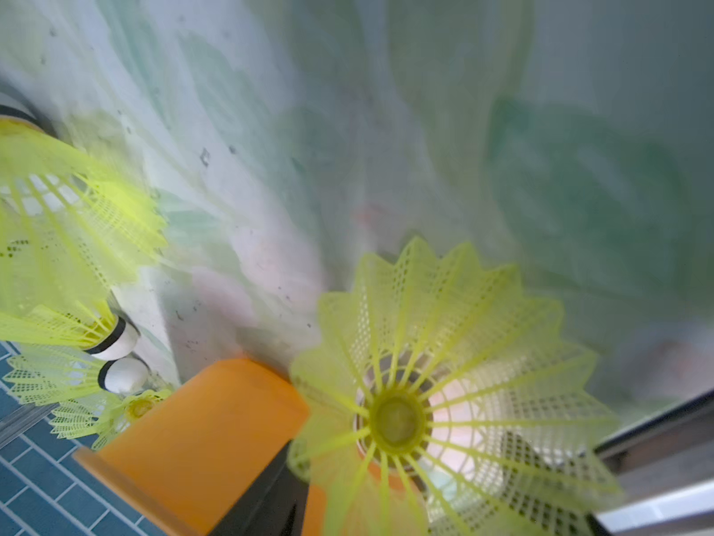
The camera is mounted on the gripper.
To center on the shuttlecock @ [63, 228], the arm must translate left.
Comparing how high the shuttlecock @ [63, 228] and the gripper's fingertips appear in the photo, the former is higher.
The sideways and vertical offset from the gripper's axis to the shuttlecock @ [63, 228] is 13.7cm left and 4.9cm up.
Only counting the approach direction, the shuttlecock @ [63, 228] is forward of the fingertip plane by 5.5cm.
